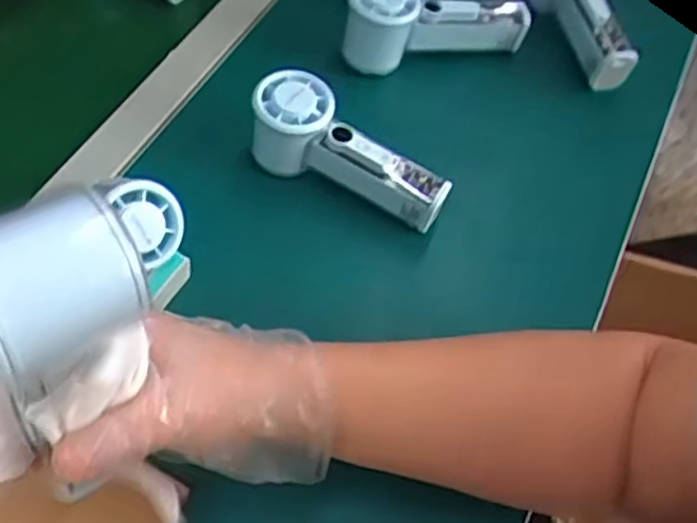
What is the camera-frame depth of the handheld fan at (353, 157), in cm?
53.2
